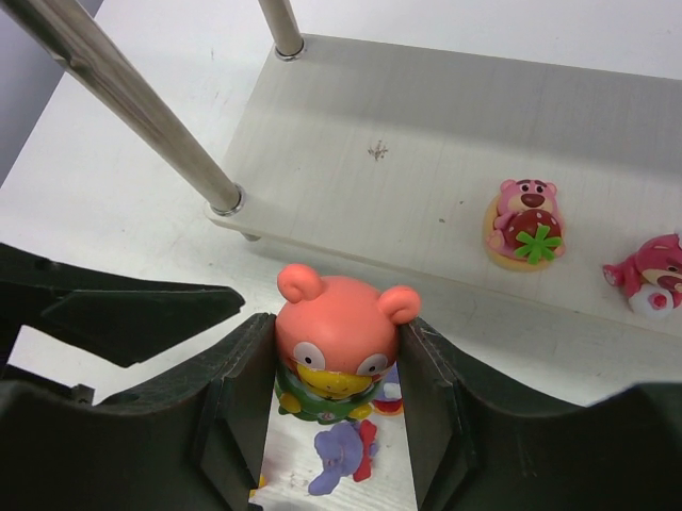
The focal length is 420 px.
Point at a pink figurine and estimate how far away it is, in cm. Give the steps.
Position in the image: (650, 279)
Endpoints: (639, 248), (673, 307)
Apparent span = √((673 − 639)² + (307 − 248)²) = 68 px
Actual span ≈ 3.9 cm
Distance = focal length × actual span / apparent span = 420 × 3.9 / 68 = 24.1 cm
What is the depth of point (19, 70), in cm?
51.0
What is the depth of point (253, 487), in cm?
10.9
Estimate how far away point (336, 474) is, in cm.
27.0
